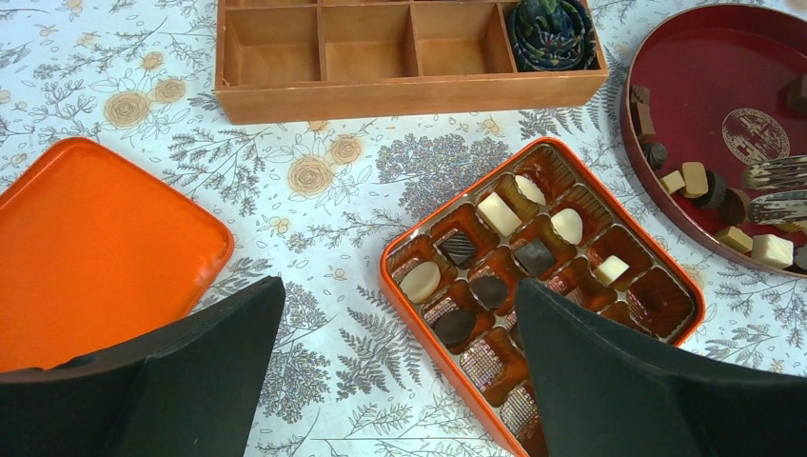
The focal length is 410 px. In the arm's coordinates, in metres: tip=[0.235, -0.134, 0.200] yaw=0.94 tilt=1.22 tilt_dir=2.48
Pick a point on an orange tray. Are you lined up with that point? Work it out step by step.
Orange tray: pixel (651, 300)
Where the gripper would land if lowered straight down: (385, 336)
Error right in the image ≈ 0.215 m
Error up in the image ≈ 0.027 m
Image right, in the arm's axes = (cos(yaw), sin(yaw)) = (cos(0.94), sin(0.94)) = (0.590, 0.808)
Image up, in the arm's axes = (-sin(yaw), cos(yaw)) = (-0.808, 0.590)
Move = error right × image right + error up × image up = 0.215 × (0.590, 0.808) + 0.027 × (-0.808, 0.590) = (0.105, 0.190) m
Target = tip + move = (0.235, -0.134) + (0.105, 0.190) = (0.340, 0.056) m
Length of the move = √(0.105² + 0.190²) = 0.217 m
Lined up (within 0.02 m)? 0.217 ≥ 0.02, so no
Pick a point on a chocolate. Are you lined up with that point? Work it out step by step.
Chocolate: pixel (488, 288)
Where the gripper would land if lowered straight down: (385, 336)
Error right in the image ≈ 0.079 m
Error up in the image ≈ 0.034 m
Image right, in the arm's axes = (cos(yaw), sin(yaw)) = (cos(0.94), sin(0.94)) = (0.590, 0.808)
Image up, in the arm's axes = (-sin(yaw), cos(yaw)) = (-0.808, 0.590)
Move = error right × image right + error up × image up = 0.079 × (0.590, 0.808) + 0.034 × (-0.808, 0.590) = (0.019, 0.084) m
Target = tip + move = (0.235, -0.134) + (0.019, 0.084) = (0.254, -0.050) m
Length of the move = √(0.019² + 0.084²) = 0.086 m
Lined up (within 0.02 m)? 0.086 ≥ 0.02, so no
